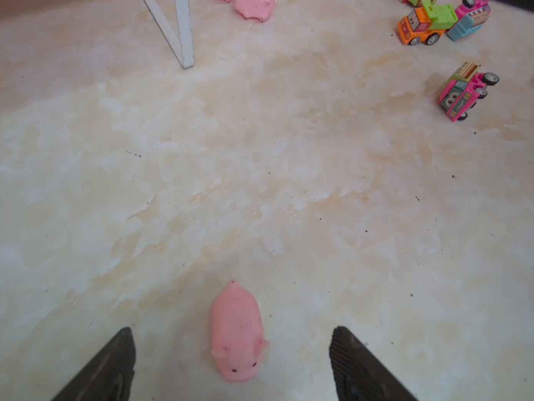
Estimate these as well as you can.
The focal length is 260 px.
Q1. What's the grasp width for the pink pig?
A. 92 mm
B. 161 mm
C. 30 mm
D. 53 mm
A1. C.

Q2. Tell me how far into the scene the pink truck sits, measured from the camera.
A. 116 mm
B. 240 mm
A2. B.

